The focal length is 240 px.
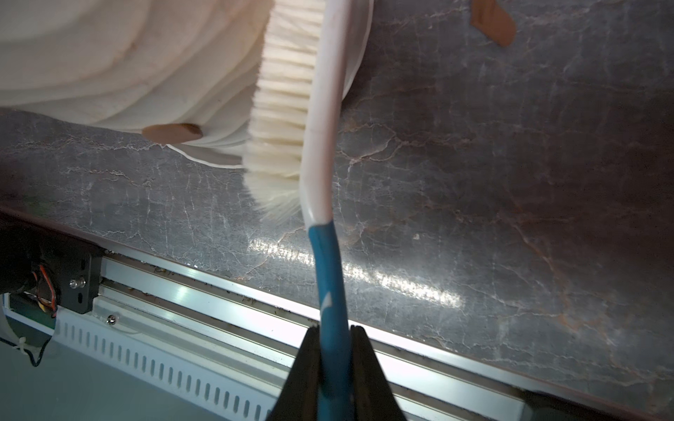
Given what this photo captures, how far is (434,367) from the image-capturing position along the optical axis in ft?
0.621

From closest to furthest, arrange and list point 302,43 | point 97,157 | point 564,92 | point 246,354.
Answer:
point 302,43, point 564,92, point 246,354, point 97,157

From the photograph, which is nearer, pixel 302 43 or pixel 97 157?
pixel 302 43

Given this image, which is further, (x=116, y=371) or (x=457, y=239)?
(x=116, y=371)

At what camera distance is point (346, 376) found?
71 millimetres

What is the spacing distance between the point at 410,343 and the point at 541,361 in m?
0.092

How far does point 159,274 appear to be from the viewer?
0.245m

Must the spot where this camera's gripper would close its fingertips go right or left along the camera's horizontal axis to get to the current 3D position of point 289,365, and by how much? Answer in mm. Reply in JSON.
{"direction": "left", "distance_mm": 40}

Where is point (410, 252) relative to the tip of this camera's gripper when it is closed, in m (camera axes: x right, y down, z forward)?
(0.060, -0.018, 0.091)

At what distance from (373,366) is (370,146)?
14.8 centimetres

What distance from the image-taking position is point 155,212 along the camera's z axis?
23.4cm

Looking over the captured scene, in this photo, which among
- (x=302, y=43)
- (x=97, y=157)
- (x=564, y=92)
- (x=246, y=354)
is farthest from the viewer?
(x=97, y=157)

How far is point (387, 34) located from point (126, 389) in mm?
410

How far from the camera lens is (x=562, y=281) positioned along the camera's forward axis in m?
0.166

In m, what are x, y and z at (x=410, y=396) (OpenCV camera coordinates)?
(0.064, 0.145, 0.195)

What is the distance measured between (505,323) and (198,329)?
0.268 meters

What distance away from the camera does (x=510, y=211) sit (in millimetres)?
170

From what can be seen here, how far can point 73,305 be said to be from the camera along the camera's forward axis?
0.252 metres

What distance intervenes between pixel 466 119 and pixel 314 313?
188mm

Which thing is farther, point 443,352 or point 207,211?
point 207,211

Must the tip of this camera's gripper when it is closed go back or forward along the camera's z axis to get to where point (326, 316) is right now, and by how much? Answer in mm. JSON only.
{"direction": "back", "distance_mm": 22}

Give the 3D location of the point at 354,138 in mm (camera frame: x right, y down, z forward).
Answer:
(17, -52, 190)

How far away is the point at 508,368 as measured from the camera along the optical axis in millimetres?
177

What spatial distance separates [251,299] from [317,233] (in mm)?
182

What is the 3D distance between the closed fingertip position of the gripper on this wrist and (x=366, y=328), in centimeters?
11.4

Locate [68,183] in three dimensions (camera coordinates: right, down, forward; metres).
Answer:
(-0.286, -0.025, 0.255)

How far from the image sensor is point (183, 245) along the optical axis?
23.0 cm
